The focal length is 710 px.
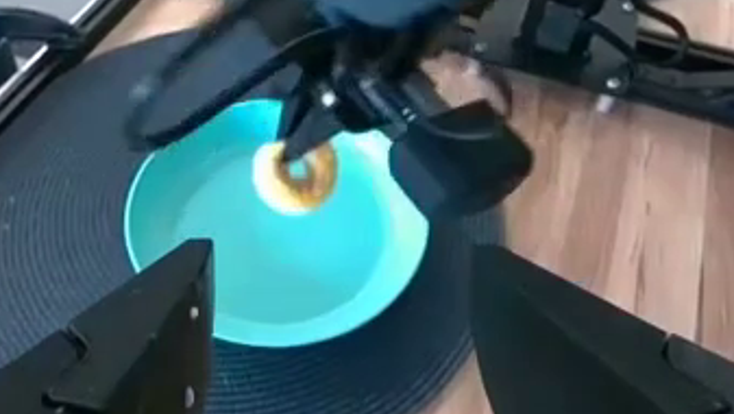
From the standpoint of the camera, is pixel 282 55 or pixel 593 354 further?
pixel 282 55

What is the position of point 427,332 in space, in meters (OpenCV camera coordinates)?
(0.037, 0.078, 0.457)

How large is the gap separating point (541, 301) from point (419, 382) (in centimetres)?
36.1

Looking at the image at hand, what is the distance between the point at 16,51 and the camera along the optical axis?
576mm

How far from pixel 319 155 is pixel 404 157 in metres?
0.098

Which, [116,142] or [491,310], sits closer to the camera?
[491,310]

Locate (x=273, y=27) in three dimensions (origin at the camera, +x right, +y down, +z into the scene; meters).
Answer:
(-0.036, -0.068, 0.261)

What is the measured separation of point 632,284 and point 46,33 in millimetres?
492

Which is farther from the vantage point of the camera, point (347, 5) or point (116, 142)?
point (116, 142)

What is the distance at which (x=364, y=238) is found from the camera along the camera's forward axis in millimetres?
491

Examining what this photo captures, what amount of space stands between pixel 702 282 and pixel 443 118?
0.279 metres

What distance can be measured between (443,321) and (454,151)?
7.28 inches

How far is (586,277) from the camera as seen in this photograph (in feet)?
1.626

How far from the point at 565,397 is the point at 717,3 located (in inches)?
28.35

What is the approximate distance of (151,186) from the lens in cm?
48.3

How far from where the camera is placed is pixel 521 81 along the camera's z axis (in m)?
0.614

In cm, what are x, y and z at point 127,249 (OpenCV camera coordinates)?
(-16.5, 2.9, 47.3)

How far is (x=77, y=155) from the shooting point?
52.1 cm

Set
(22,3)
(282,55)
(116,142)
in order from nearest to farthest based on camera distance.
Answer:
(282,55) → (116,142) → (22,3)

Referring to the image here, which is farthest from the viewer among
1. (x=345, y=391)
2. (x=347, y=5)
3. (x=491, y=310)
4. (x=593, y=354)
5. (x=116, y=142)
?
(x=116, y=142)

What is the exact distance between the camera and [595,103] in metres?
0.603

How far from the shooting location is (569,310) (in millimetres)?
86

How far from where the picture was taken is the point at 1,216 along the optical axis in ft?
1.581
